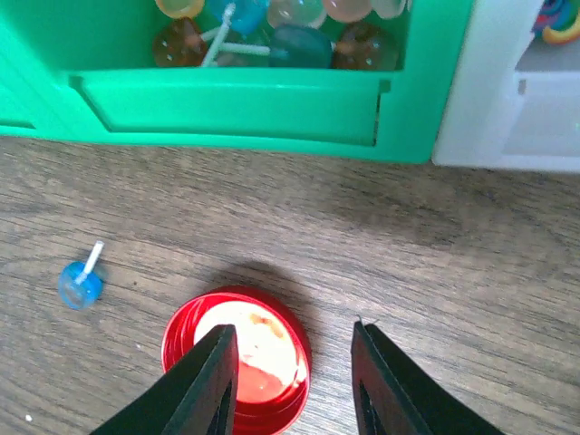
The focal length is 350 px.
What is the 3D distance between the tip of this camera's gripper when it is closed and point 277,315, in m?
0.045

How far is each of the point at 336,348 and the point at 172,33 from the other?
14.1 centimetres

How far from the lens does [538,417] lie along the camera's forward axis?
0.420 ft

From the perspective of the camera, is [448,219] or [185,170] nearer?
[448,219]

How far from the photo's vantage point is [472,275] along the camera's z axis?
12.9cm

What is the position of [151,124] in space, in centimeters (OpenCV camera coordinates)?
(-4.5, -3.0, 11.5)

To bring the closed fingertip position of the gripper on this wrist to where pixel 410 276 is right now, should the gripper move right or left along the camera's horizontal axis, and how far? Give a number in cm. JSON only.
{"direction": "right", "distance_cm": 4.5}

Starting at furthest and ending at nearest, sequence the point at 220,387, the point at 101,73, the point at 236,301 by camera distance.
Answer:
the point at 236,301, the point at 101,73, the point at 220,387

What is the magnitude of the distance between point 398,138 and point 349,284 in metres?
0.067

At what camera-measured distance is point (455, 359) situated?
5.26 inches

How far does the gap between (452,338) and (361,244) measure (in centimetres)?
4.9

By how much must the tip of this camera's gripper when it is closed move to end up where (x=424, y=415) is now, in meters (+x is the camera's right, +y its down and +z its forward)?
(0.019, -0.005, -0.042)

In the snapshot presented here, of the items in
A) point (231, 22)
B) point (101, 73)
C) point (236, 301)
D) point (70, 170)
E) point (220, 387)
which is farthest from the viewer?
point (70, 170)

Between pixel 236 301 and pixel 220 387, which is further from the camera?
pixel 236 301

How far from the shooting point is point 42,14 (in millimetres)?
99

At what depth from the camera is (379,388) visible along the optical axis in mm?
71

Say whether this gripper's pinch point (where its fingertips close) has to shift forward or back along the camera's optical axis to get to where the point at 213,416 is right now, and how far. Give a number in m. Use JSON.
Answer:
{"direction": "back", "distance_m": 0.017}

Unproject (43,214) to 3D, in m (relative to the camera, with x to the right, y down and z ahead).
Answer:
(-0.124, -0.002, 0.178)

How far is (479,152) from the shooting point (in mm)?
91

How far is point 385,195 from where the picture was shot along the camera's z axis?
13.4 centimetres

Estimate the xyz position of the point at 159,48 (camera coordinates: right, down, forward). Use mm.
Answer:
(-51, -67, 139)

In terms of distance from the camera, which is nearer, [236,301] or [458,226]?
[458,226]

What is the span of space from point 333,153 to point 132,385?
0.509 ft

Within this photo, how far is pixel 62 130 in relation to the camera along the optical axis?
125 mm

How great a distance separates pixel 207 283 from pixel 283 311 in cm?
3.8

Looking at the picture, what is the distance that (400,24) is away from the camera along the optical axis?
4.66 inches

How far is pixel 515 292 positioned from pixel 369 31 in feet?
0.345
